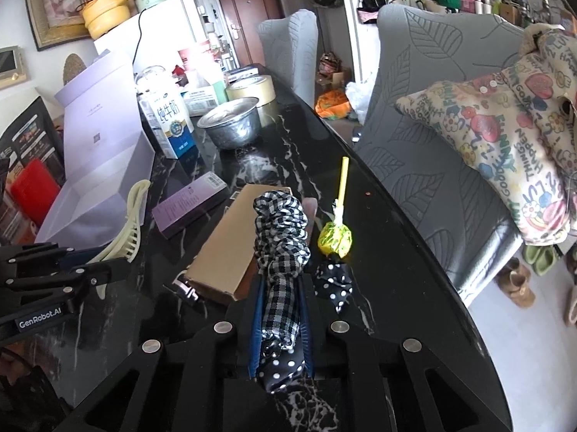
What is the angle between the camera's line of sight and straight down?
around 44°
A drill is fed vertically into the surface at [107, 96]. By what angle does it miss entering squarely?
around 40°
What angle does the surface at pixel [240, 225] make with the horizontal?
around 2°
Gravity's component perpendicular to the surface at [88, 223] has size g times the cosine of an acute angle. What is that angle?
around 89°
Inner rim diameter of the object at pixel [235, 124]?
around 87 millimeters
